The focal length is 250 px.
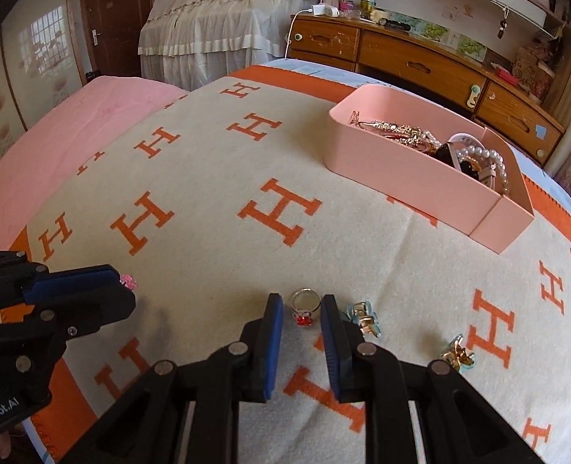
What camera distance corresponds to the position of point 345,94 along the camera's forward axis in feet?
0.975

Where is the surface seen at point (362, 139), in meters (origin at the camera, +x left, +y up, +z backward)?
(-0.053, 0.065, -0.157)

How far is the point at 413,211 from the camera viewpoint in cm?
17.1

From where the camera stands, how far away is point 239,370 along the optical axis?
7.2cm

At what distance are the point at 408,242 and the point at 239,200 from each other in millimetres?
124

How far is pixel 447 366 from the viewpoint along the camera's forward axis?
6.0 cm

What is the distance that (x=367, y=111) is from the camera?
0.239m

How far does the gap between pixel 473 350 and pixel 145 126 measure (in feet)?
1.290

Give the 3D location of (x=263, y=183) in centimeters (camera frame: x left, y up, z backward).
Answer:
(1.7, 3.8, -18.7)

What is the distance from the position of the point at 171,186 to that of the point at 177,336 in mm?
123

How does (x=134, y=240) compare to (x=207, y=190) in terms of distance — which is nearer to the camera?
(x=134, y=240)

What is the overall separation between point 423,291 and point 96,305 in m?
0.179

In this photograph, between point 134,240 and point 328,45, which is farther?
point 328,45

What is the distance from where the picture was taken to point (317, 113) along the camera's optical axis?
25.9cm

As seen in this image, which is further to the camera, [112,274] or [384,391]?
[112,274]

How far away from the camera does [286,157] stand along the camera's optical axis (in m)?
0.207

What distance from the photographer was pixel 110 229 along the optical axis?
0.533 ft

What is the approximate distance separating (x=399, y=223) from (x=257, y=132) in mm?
160

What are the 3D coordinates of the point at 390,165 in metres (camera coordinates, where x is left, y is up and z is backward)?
(-0.074, 0.048, -0.160)

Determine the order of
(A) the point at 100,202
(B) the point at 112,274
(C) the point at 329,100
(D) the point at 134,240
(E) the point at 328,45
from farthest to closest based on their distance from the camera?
(E) the point at 328,45 > (C) the point at 329,100 > (A) the point at 100,202 > (D) the point at 134,240 > (B) the point at 112,274

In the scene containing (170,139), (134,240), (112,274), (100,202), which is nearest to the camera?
(112,274)

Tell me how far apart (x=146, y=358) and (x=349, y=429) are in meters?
0.114

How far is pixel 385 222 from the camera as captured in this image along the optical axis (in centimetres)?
16.4
